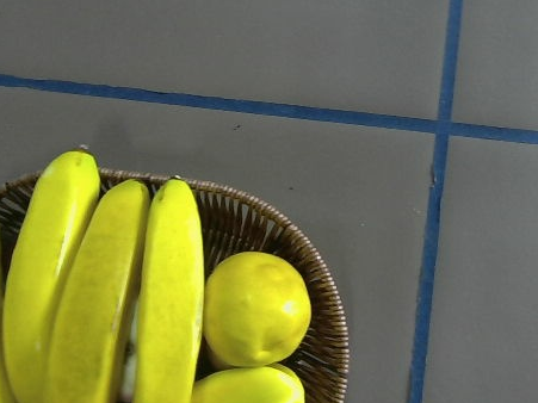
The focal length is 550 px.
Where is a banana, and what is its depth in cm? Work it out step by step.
Position in the image: (66, 192)
Edge pixels: (14, 394), (73, 151)
Apparent span = √((73 − 14)² + (394 − 151)²) = 250 px
True span ≈ 15.5 cm
Depth = focal length × true span / apparent span = 550 × 15.5 / 250 = 34.1 cm
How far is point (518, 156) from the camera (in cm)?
41.0
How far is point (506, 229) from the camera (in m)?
0.405
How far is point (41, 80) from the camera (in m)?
0.460
